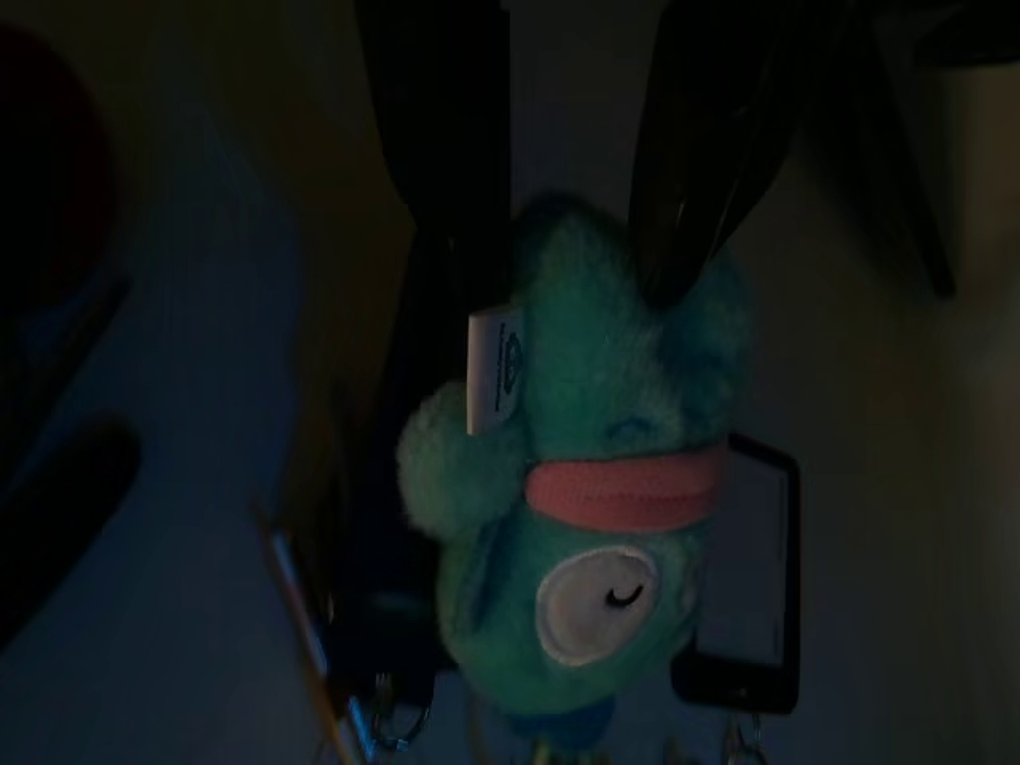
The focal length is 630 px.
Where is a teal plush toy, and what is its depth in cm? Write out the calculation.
Position in the image: (564, 513)
Opposite edges: (401, 442), (711, 502)
Apparent size = sqrt((711 - 401)**2 + (502 - 442)**2) = 316 px
True size ~ 5.4 cm
Depth = focal length * true size / apparent size = 630 * 5.4 / 316 = 10.8 cm
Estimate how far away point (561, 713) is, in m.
0.122
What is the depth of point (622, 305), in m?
0.091
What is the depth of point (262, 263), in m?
0.151
